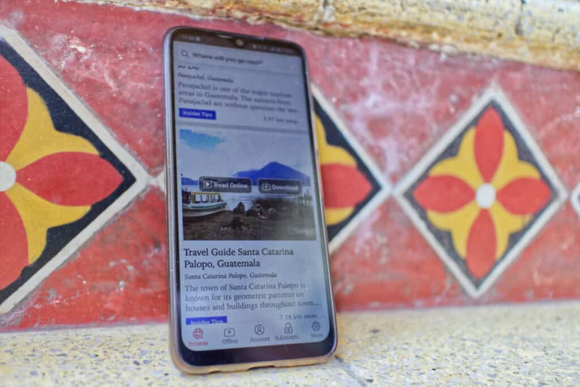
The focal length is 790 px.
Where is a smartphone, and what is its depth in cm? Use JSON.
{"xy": [243, 206], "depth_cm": 37.1}
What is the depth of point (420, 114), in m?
0.434
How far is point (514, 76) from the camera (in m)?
0.452
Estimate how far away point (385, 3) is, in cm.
40.8
